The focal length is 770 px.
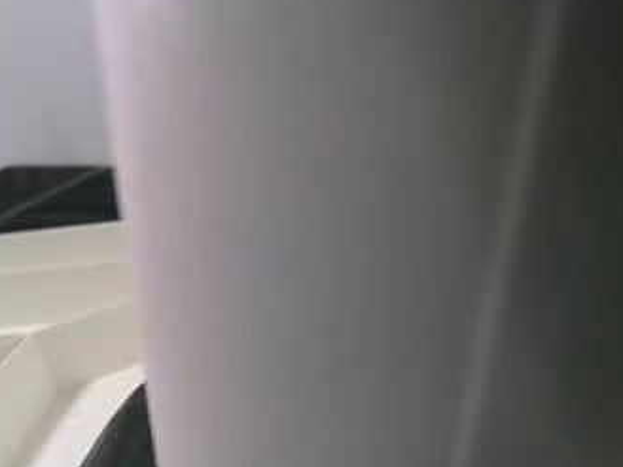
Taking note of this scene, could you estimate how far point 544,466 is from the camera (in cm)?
5.2

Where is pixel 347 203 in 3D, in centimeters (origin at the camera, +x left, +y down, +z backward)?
(-0.2, -0.2, -4.7)

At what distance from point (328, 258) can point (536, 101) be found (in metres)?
0.016

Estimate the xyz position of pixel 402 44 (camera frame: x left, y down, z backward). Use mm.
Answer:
(-5, -11, -43)

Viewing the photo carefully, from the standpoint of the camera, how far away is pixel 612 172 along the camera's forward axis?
0.145 ft

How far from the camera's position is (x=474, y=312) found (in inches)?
1.88

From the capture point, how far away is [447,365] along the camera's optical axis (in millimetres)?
49

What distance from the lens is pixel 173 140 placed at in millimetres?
53

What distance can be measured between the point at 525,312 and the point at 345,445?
0.016m

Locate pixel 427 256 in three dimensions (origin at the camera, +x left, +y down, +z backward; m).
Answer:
(-0.007, 0.001, -0.047)

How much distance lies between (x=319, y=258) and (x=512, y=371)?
15 millimetres

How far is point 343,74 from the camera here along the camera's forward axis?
0.147 feet

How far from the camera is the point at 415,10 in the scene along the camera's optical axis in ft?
0.140

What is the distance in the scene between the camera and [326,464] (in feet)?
0.176

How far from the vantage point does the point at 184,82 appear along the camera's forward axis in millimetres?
50
